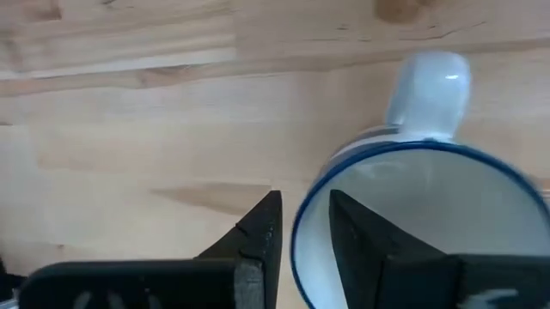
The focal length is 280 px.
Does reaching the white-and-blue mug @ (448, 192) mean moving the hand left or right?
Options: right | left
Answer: right
